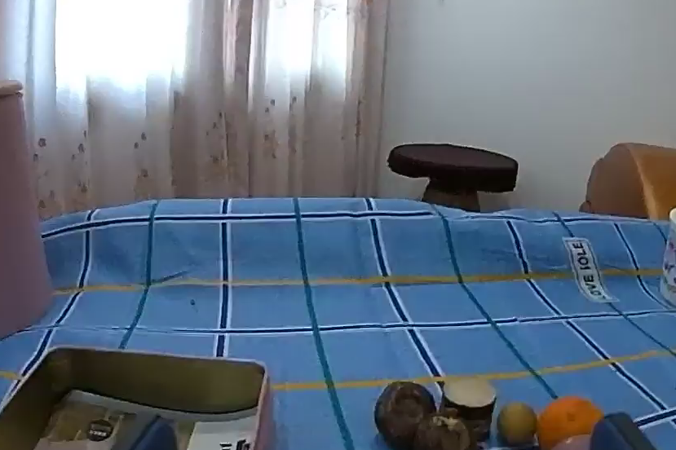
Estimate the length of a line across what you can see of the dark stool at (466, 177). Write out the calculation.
Actual span ≈ 58.2 cm
Opposite edges: (388, 162), (513, 187)
Span in pixels = sqrt((513 - 388)^2 + (187 - 162)^2) = 127 px
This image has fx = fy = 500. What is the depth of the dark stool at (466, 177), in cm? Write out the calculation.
Depth = focal length * actual span / span in pixels = 500 * 58.2 / 127 = 229.1 cm
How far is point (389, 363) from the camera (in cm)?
36.9
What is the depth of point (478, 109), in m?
2.522
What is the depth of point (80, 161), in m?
1.024
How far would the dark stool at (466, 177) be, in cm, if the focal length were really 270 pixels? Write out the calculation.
Depth = focal length * actual span / span in pixels = 270 * 58.2 / 127 = 123.7 cm
